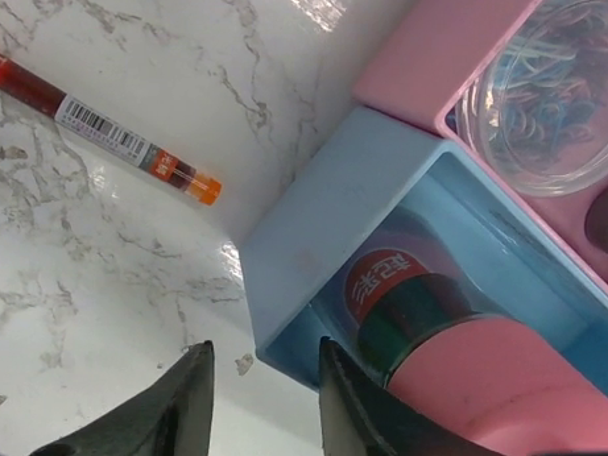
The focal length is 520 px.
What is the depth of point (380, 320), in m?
0.131
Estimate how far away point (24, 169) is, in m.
0.176
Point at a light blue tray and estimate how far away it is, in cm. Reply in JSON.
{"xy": [381, 165], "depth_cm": 13.9}
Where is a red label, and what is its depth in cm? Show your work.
Location: (381, 270)
Edges: (345, 302), (408, 253)
Size in pixels = √((408 − 345)² + (302 − 253)²) = 80 px
True size ≈ 2.3 cm
Depth = focal length × true size / size in pixels = 520 × 2.3 / 80 = 14.9 cm
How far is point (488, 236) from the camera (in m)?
0.216
